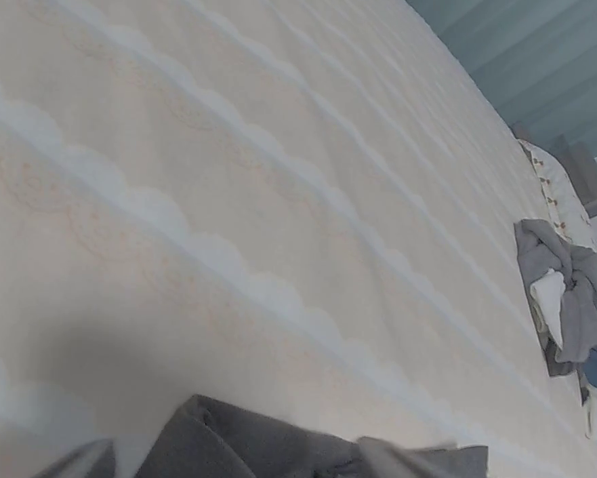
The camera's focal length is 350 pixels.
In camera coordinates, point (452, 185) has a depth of 0.369 m.
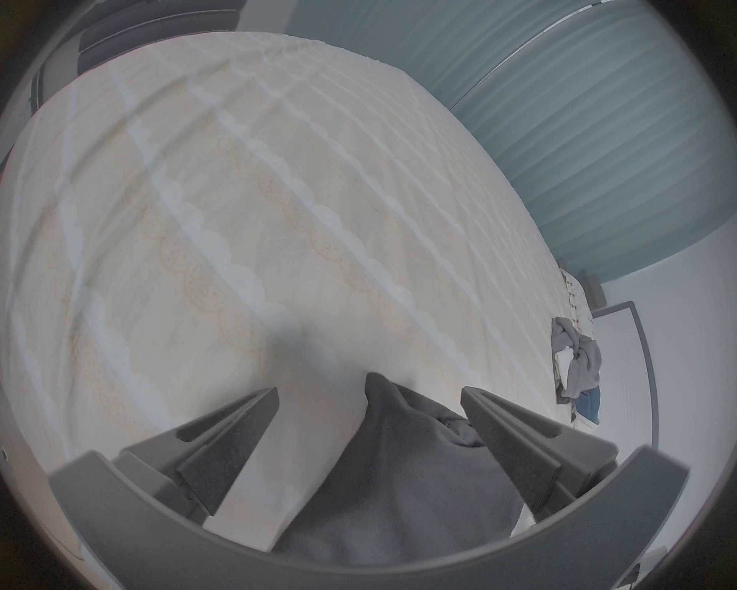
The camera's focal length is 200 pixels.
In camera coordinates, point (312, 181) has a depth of 0.143 m.
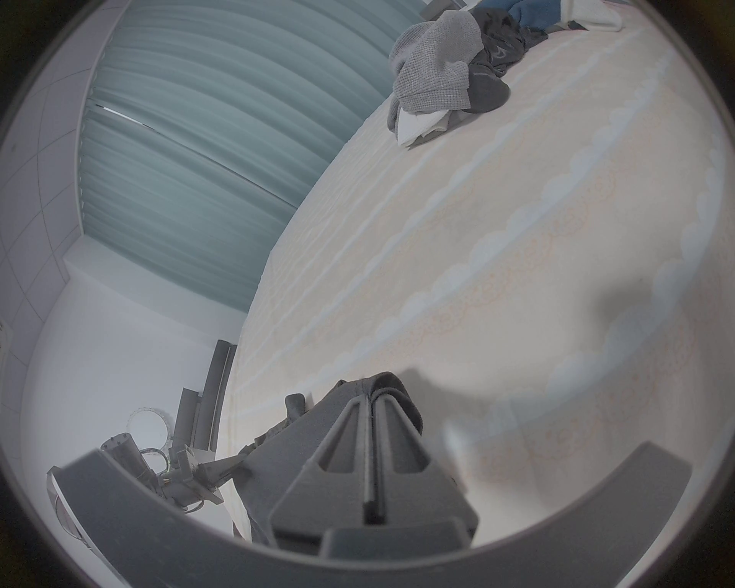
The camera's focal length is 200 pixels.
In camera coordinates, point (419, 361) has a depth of 0.110 m.
